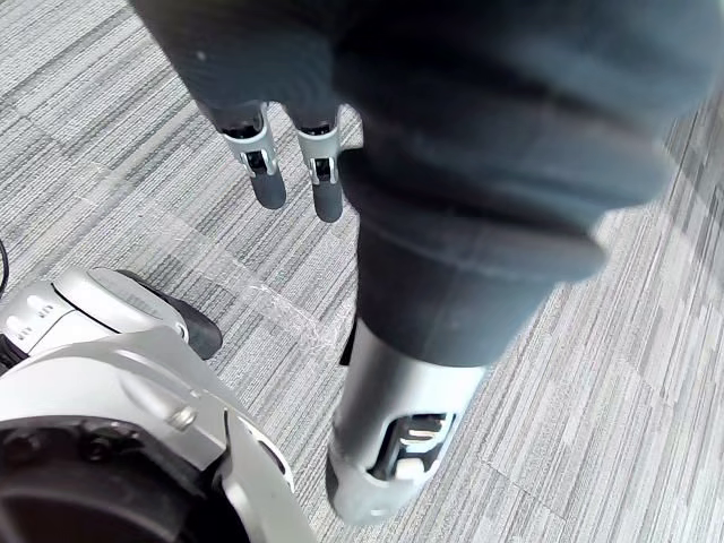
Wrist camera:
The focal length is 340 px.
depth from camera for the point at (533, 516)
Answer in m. That's 0.768 meters.
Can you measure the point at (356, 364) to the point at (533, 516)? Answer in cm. About 92.2 centimeters.
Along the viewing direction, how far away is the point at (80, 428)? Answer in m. 0.141 meters from the camera.
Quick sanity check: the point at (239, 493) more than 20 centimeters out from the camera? Nope
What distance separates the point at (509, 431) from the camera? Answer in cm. That's 76.1 centimeters.
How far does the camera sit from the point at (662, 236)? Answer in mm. The camera is 1127 millimeters from the point at (662, 236).
